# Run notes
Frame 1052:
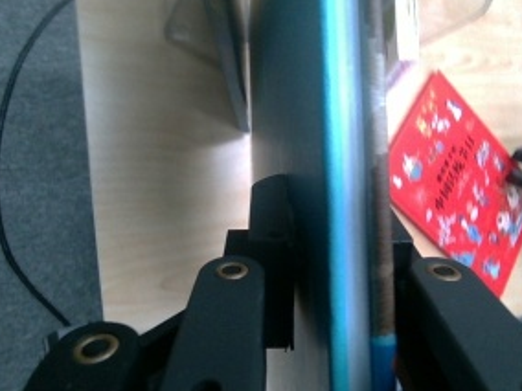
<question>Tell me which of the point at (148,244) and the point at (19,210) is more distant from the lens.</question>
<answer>The point at (19,210).</answer>
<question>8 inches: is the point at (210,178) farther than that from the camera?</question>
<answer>Yes.</answer>
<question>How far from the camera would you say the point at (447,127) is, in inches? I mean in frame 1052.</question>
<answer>18.8 inches.</answer>
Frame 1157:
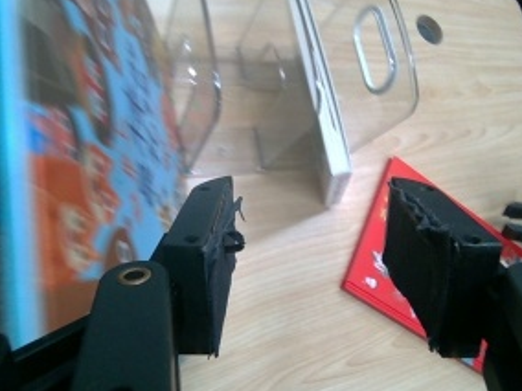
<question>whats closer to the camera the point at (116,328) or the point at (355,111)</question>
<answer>The point at (116,328).</answer>
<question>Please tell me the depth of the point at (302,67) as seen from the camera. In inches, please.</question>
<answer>12.6 inches.</answer>
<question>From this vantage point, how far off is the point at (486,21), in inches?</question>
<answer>25.4 inches.</answer>
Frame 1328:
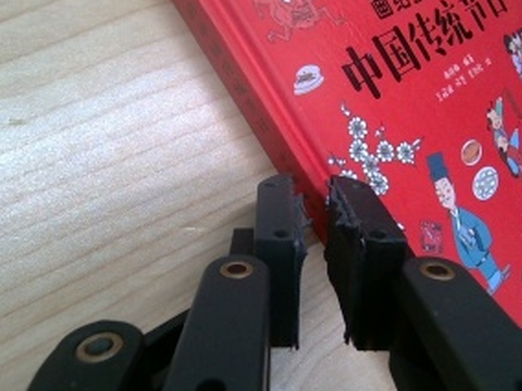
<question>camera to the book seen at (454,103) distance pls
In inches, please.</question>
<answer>5.2 inches.</answer>
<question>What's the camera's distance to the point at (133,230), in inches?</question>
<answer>3.7 inches.</answer>
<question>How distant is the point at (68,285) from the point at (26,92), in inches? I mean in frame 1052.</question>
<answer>17.0 inches.</answer>
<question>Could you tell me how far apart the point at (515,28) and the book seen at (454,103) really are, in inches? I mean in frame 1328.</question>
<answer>2.9 inches.</answer>
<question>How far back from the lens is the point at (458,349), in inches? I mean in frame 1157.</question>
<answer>3.1 inches.</answer>
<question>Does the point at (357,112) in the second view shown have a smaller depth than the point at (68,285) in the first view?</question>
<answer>Yes.</answer>
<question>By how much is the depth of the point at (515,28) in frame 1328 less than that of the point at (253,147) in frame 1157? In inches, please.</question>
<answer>9.3 inches.</answer>
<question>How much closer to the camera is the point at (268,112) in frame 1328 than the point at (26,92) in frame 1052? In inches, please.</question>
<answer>31.2 inches.</answer>
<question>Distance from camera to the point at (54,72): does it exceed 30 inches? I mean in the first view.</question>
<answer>Yes.</answer>
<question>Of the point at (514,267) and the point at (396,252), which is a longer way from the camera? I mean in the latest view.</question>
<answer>The point at (514,267).</answer>
